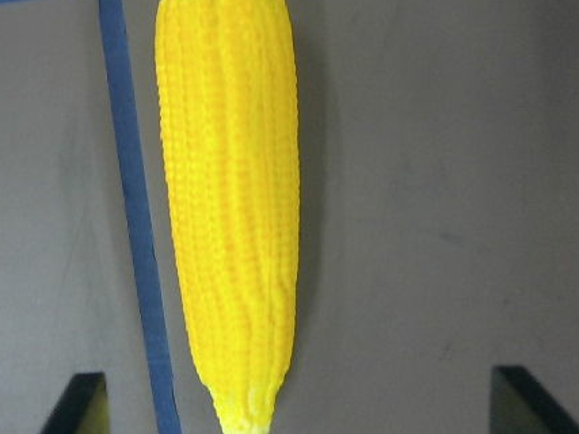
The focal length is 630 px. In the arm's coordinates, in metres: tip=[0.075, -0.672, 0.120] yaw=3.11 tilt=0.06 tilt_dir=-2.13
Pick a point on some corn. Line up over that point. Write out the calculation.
Corn: pixel (225, 72)
Going straight down, the gripper lands at: (277, 308)
Offset right in the image ≈ -0.017 m
Offset up in the image ≈ 0.084 m
Image right, in the arm's axes = (cos(yaw), sin(yaw)) = (cos(3.11), sin(3.11)) = (-1.000, 0.032)
Image up, in the arm's axes = (-sin(yaw), cos(yaw)) = (-0.032, -1.000)
Move = offset right × image right + offset up × image up = -0.017 × (-1.000, 0.032) + 0.084 × (-0.032, -1.000) = (0.014, -0.085) m
Target = tip + move = (0.075, -0.672) + (0.014, -0.085) = (0.089, -0.757) m
Distance to move = √(0.014² + (-0.085)²) = 0.086 m
Lined up already (within 0.02 m)? 0.086 ≥ 0.02, so no
